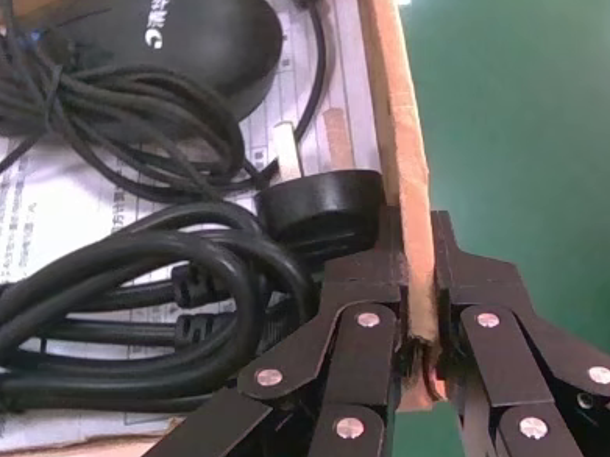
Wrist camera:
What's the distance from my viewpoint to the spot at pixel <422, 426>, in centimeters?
Roughly 90.4 centimeters from the viewpoint.

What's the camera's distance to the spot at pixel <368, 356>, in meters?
Close to 0.105 meters.

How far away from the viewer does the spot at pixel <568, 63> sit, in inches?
It's roughly 46.5 inches from the lens.

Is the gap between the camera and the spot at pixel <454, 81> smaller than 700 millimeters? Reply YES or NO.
NO.

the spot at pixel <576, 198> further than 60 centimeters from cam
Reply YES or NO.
YES.

